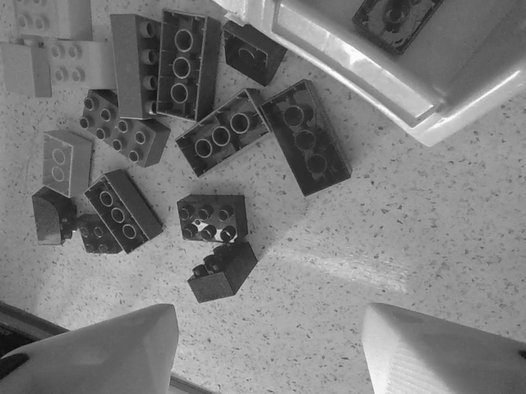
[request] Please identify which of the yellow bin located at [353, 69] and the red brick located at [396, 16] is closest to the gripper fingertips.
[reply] The yellow bin.
